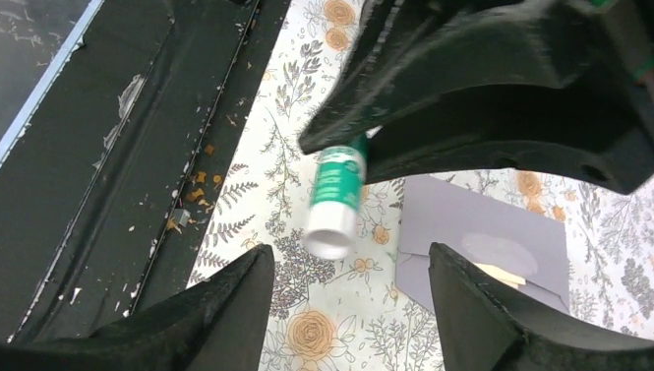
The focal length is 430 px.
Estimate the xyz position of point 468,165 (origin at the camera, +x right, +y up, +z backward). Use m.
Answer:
(0.054, 0.007, -0.159)

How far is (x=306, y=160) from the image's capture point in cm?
41.5

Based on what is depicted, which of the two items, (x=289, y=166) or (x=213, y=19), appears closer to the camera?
(x=289, y=166)

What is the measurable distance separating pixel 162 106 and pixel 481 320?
14.24 inches

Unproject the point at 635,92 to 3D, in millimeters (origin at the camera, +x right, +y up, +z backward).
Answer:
(77, 23, -101)

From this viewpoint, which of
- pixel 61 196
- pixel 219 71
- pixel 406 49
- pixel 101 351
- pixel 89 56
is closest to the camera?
pixel 101 351

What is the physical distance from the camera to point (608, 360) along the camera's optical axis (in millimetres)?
41

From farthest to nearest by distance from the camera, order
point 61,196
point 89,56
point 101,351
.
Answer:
point 89,56, point 61,196, point 101,351

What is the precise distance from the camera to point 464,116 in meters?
0.156

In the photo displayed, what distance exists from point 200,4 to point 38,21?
13.8 centimetres

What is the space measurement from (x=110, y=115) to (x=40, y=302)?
0.504 feet

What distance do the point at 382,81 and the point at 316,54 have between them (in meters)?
0.342

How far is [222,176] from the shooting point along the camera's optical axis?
38.4cm

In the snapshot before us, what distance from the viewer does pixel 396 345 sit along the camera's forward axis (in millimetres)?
376

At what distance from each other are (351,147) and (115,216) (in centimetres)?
24.3

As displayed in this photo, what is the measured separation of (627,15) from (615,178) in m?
0.044

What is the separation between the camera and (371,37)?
0.175 metres

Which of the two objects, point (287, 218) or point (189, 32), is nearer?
point (287, 218)

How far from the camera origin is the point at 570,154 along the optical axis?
0.120 meters

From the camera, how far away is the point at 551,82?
97 millimetres

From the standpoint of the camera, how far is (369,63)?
164 millimetres

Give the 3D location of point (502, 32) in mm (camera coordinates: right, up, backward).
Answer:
(40, 35, -95)

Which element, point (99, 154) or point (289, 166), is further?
point (289, 166)
